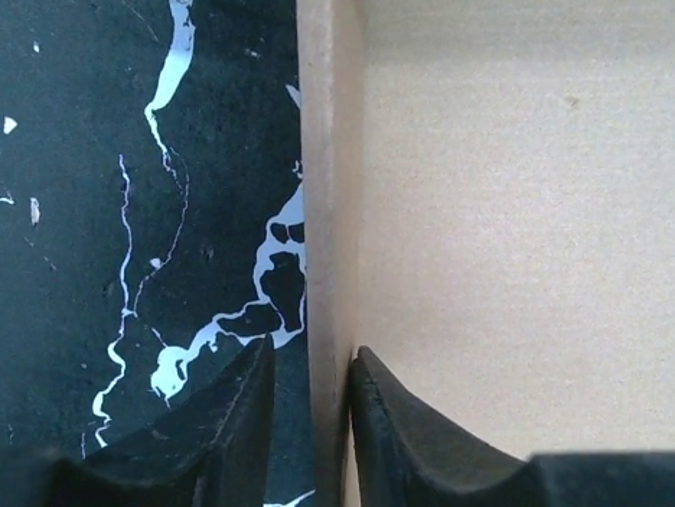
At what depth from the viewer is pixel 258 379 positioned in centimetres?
11.6

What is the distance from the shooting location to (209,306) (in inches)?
6.71

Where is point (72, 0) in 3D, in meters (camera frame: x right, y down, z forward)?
(-0.065, -0.062, 0.139)

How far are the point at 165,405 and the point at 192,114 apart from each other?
0.313ft

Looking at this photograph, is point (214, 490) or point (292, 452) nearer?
point (214, 490)

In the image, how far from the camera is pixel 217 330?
17.3 centimetres

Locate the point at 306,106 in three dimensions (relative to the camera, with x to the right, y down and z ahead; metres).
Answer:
(-0.006, -0.029, 0.115)

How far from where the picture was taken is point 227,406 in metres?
0.10

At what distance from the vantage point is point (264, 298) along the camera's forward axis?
0.17 metres

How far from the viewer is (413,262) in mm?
163

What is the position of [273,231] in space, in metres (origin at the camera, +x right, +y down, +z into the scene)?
(-0.018, -0.006, 0.161)

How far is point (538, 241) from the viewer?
16.0cm

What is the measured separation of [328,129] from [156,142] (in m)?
0.06

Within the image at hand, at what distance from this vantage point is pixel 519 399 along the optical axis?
0.18 m

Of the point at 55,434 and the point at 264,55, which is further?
the point at 55,434

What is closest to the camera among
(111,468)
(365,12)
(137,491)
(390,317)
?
(137,491)

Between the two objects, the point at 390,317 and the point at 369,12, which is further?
the point at 390,317

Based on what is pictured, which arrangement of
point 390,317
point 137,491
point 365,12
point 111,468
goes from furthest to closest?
point 390,317 > point 365,12 > point 111,468 > point 137,491

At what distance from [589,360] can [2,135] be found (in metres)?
0.18

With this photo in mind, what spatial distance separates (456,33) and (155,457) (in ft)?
0.39

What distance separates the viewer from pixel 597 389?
0.18m

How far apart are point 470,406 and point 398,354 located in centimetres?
3.0

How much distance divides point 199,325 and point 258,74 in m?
0.08
